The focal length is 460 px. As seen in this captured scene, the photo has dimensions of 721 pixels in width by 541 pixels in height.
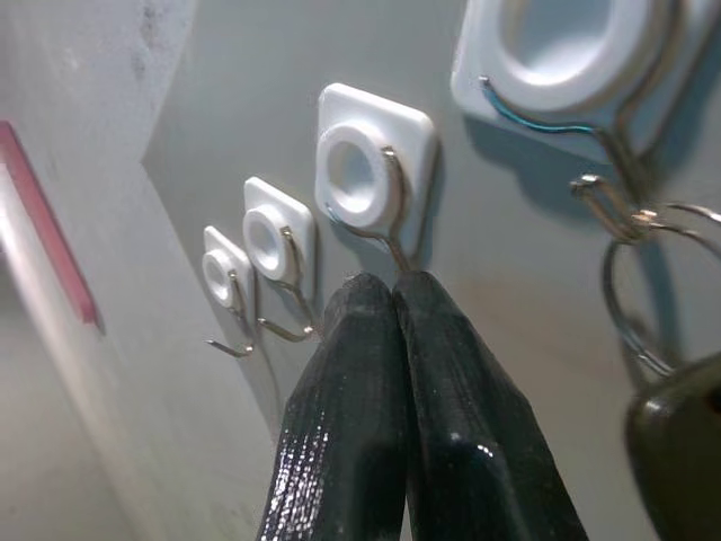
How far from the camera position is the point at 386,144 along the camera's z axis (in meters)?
0.112

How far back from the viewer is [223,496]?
1.492ft

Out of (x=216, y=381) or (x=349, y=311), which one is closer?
(x=349, y=311)

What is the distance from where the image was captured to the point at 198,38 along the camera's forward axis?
0.553ft

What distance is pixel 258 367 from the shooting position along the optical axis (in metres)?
0.250

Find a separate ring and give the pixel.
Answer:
(631, 306)

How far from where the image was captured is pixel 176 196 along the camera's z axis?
0.786ft

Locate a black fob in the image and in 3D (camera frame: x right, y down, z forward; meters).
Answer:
[676,433], at (0.045, 0.023, 0.065)

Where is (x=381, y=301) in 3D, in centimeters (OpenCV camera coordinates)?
(0.4, 0.6, 8.4)

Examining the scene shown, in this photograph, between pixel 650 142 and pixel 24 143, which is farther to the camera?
pixel 24 143

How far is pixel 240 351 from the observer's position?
10.02 inches

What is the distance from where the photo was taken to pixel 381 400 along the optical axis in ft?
0.199

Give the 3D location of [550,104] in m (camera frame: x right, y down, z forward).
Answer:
(0.033, -0.028, 0.077)

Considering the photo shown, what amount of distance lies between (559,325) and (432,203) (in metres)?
0.042

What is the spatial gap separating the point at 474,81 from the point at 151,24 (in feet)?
0.552

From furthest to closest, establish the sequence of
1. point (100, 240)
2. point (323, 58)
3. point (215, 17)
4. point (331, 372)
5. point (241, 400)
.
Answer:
1. point (100, 240)
2. point (241, 400)
3. point (215, 17)
4. point (323, 58)
5. point (331, 372)

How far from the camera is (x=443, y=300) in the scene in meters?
0.085

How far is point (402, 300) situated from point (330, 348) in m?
0.024
